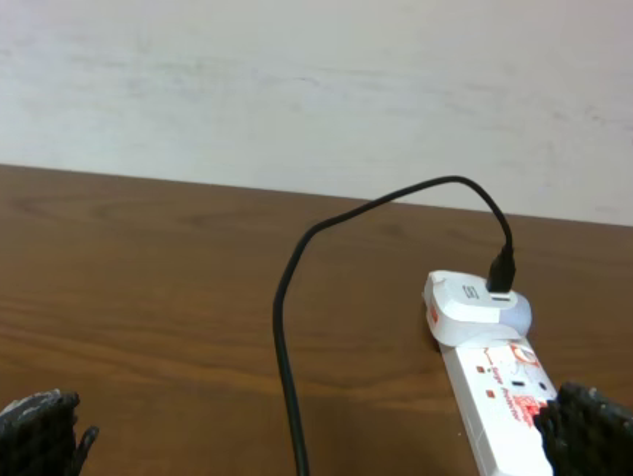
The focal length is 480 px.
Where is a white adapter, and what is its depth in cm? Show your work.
Position in the image: (477, 320)
Edge pixels: (460, 409), (550, 381)
Apparent size = sqrt((550 - 460)**2 + (409 - 381)**2) = 94 px
True size ~ 6.7 cm
Distance from the camera = focal length * true size / apparent size = 480 * 6.7 / 94 = 34.2 cm
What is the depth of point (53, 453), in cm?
8.7
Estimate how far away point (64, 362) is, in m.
0.334
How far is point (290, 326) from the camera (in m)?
0.388
